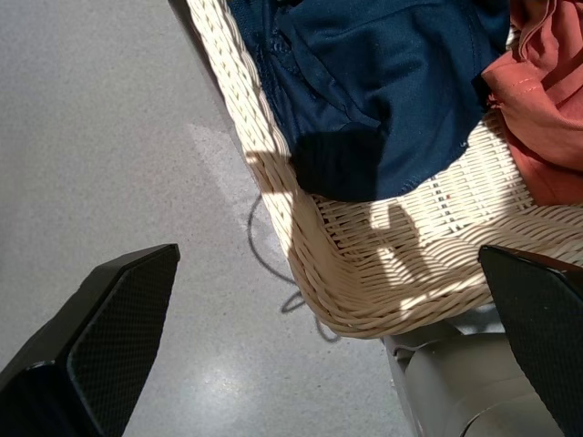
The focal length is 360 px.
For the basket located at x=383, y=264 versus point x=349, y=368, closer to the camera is the basket located at x=383, y=264.
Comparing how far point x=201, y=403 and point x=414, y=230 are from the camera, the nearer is point x=414, y=230.
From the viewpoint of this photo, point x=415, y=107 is 200 mm away.
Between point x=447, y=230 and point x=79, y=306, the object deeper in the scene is point x=447, y=230.
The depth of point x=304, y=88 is 218 mm.
